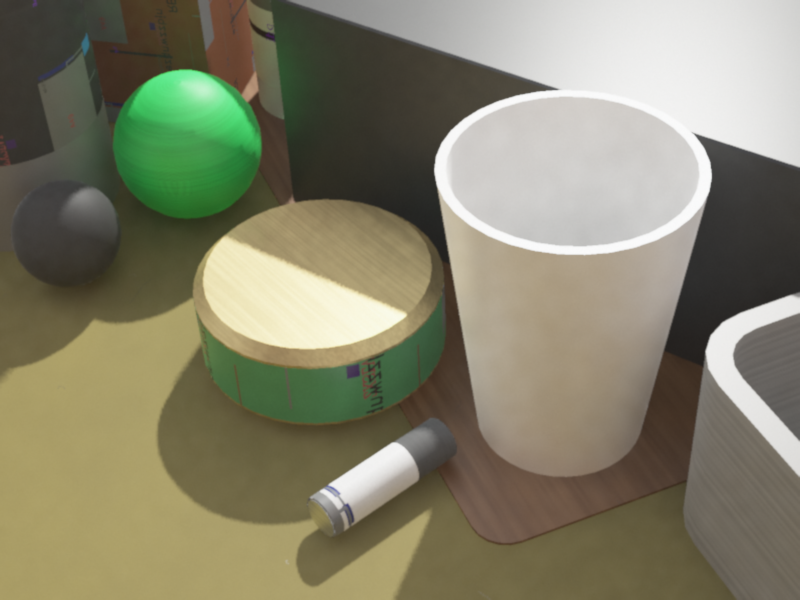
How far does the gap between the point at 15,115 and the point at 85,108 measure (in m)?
0.03

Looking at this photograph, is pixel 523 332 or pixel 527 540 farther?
pixel 527 540

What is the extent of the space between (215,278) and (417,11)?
0.379ft

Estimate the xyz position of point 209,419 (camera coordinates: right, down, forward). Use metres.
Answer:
(-0.064, 0.040, 0.474)

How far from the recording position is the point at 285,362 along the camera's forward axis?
1.465 feet

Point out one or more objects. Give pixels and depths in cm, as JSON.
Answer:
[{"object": "ball", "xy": [187, 144], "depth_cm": 51.7}, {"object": "battery", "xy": [381, 477], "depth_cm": 43.3}]

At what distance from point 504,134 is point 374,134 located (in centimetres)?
9.0

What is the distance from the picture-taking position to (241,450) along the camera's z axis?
463mm

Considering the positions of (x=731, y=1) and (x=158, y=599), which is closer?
(x=158, y=599)

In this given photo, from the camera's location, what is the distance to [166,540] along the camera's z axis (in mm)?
436

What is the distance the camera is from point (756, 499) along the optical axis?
0.38m

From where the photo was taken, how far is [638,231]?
44.1 cm

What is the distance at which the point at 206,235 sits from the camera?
1.799 ft

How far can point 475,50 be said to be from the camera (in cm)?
46.6

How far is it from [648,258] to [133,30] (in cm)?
27.8

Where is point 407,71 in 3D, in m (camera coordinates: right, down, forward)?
(0.003, -0.078, 0.481)

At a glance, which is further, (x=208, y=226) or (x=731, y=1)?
(x=208, y=226)

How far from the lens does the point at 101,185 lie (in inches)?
21.82
